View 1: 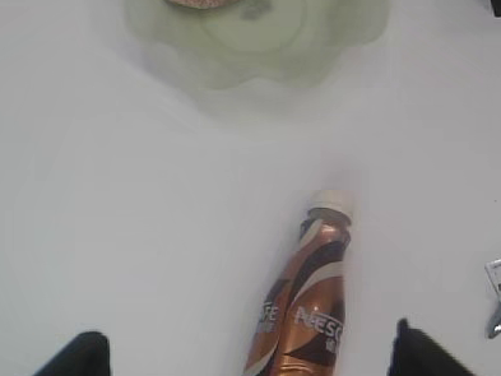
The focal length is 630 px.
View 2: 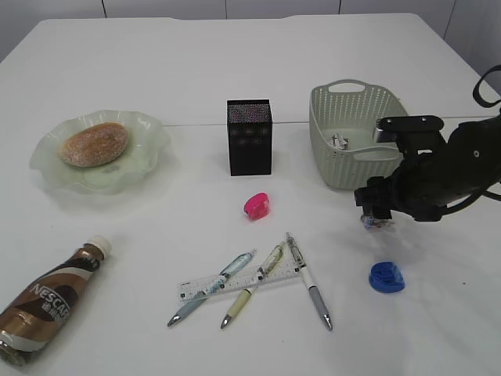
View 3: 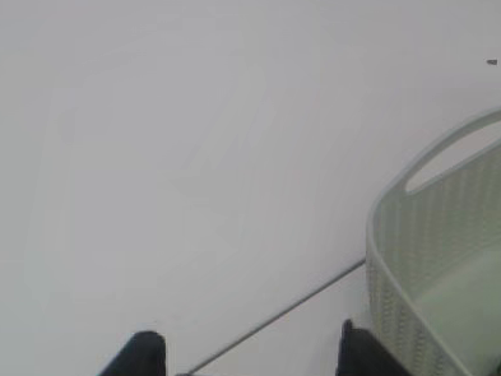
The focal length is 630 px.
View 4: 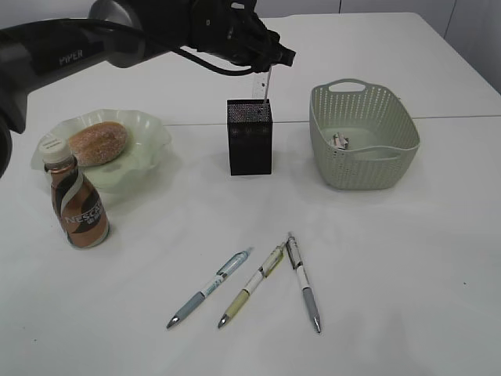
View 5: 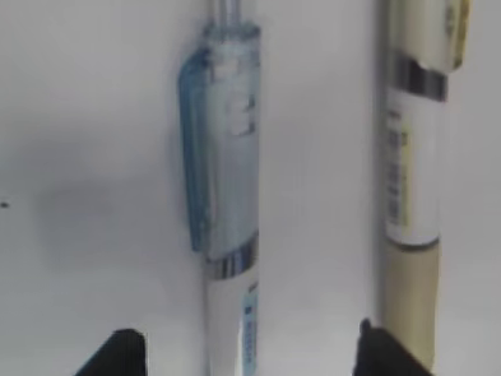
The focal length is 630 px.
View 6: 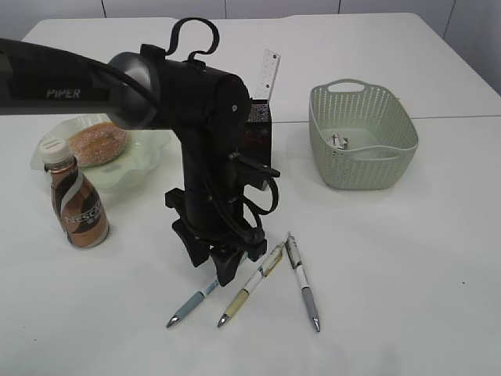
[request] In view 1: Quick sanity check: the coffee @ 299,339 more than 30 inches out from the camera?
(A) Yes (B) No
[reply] B
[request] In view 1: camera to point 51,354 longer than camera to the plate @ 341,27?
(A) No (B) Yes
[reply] A
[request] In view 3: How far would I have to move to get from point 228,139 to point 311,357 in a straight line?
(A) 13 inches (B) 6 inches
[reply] B
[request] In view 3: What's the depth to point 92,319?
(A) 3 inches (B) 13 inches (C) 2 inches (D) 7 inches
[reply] B
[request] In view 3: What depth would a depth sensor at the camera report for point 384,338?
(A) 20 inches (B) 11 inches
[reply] B
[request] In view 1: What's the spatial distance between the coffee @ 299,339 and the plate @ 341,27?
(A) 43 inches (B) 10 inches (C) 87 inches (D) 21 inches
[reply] B
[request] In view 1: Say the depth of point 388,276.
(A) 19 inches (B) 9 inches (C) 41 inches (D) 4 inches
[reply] A
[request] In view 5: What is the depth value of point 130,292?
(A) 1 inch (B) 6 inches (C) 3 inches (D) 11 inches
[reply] B
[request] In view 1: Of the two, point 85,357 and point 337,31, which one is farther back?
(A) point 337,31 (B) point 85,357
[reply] A
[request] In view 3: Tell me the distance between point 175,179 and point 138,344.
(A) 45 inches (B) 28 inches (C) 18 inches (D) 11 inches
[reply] D
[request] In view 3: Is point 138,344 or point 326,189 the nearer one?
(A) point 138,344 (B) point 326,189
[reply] A
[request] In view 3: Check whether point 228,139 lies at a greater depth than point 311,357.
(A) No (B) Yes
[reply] B
